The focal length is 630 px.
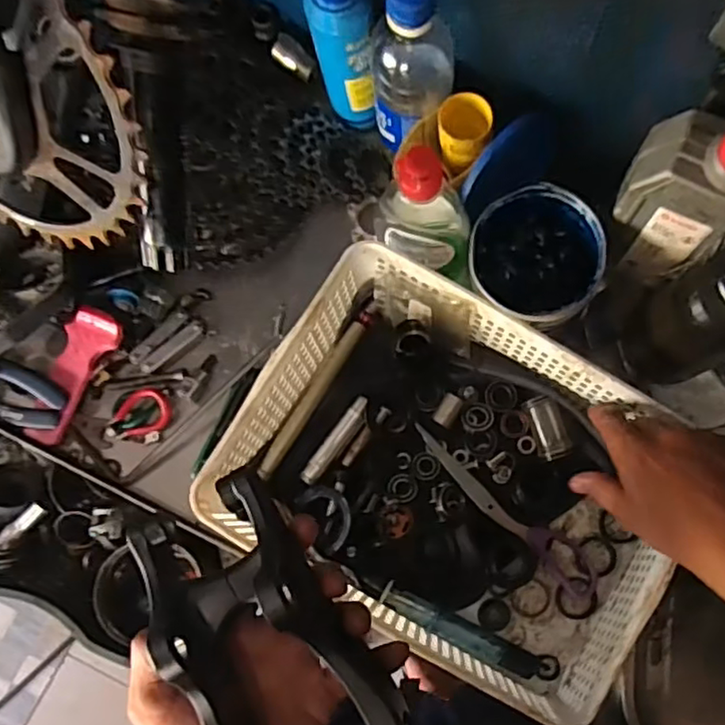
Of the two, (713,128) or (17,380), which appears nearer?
(713,128)

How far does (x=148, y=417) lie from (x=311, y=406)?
0.14 metres

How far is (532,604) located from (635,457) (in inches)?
6.59

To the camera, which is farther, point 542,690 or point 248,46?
point 248,46

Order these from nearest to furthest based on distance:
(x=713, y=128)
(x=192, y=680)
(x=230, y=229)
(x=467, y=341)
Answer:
(x=192, y=680) → (x=713, y=128) → (x=467, y=341) → (x=230, y=229)

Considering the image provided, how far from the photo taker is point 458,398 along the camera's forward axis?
20.70 inches

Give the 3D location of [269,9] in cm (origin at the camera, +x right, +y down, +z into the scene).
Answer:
(-7.4, -29.5, 62.6)

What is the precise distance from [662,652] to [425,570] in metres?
0.21

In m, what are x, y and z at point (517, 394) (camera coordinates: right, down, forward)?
(0.133, 0.028, 0.531)

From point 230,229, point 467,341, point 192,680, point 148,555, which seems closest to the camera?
point 192,680

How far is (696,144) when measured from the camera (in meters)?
0.42

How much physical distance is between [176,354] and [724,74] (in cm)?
44.1

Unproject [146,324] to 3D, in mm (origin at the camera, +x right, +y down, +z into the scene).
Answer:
(-182, -27, 589)

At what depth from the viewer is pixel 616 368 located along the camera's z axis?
1.804ft

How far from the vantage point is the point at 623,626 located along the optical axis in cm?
41.8

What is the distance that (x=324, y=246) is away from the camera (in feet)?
1.97

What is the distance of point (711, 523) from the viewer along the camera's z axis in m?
0.36

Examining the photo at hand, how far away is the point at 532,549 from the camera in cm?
48.5

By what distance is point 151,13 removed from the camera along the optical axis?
1.087 ft

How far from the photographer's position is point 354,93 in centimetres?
57.4

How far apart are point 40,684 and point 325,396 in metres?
1.17

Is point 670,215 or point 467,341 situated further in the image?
point 467,341

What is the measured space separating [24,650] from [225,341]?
1119mm
